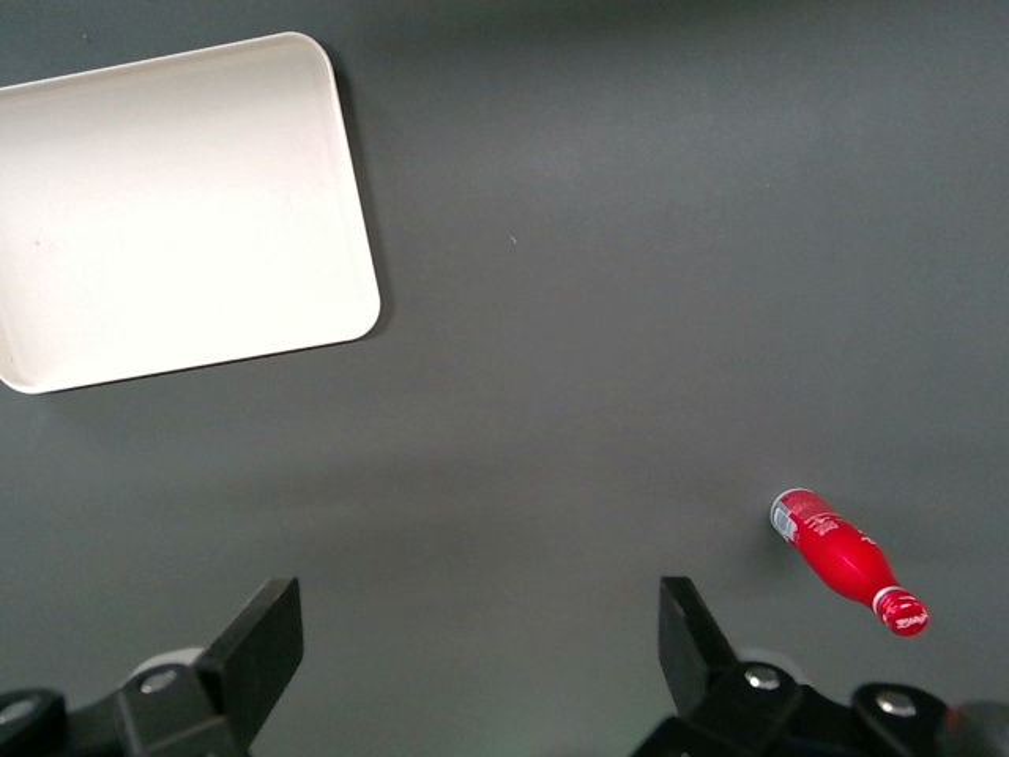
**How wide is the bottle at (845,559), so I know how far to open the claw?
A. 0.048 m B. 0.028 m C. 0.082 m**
A

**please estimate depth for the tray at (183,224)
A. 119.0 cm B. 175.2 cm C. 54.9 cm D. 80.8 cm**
C

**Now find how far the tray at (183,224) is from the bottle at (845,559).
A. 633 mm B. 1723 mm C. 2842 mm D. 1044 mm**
A

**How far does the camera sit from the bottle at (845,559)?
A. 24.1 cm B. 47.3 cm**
B

